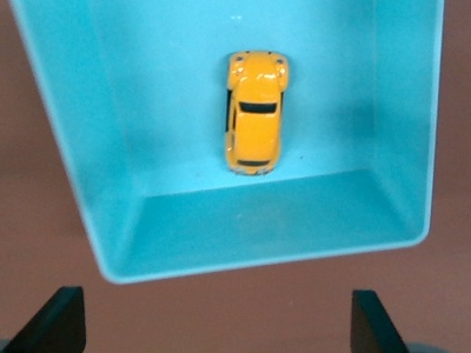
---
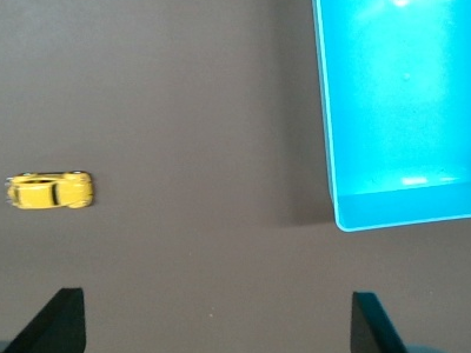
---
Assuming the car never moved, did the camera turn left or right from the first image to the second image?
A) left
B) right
B)
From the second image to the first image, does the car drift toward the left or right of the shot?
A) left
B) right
B)
